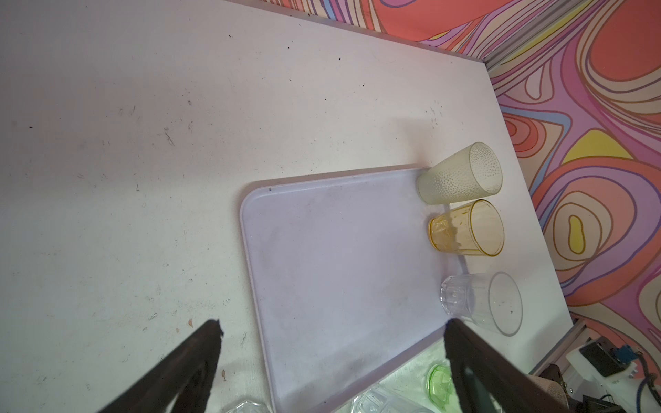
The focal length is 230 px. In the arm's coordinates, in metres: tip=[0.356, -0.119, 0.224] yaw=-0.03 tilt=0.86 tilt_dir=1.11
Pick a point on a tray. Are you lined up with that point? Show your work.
Tray: pixel (347, 270)
Going straight down, the gripper lands at: (252, 299)
Offset right in the image ~ 0.129 m
Offset up in the image ~ 0.032 m
Image right, in the arm's axes = (cos(yaw), sin(yaw)) = (cos(-0.03), sin(-0.03)) = (1.000, -0.030)
Image up, in the arm's axes = (-sin(yaw), cos(yaw)) = (0.030, 1.000)
Move = offset right * image right + offset up * image up = 0.129 * (1.000, -0.030) + 0.032 * (0.030, 1.000) = (0.130, 0.028) m
Goal = tip + move = (0.356, -0.119) + (0.130, 0.028) = (0.486, -0.091) m
Length of the move = sqrt(0.130**2 + 0.028**2) = 0.133 m
Lined up (within 0.02 m)? 0.133 >= 0.02, so no
